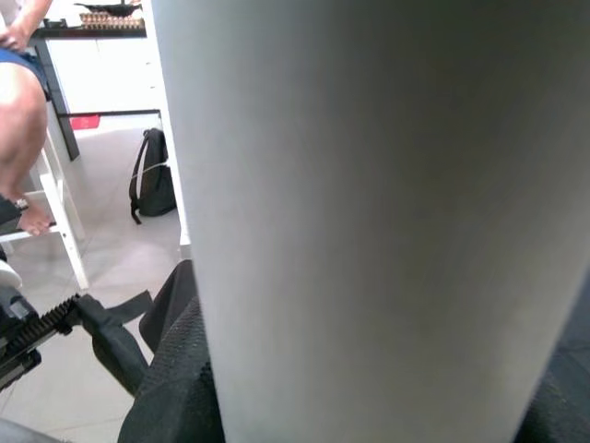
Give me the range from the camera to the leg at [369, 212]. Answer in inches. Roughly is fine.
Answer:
Approximately 2 inches
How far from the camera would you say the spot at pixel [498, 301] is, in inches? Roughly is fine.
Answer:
Approximately 2 inches
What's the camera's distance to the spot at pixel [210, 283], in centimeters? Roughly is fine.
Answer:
Approximately 6 centimeters
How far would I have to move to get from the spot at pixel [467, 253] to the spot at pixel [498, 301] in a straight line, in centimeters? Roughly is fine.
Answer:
Approximately 1 centimeter
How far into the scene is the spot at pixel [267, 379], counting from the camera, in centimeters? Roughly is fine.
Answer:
Approximately 6 centimeters
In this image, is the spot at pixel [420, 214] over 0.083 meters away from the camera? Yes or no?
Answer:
No
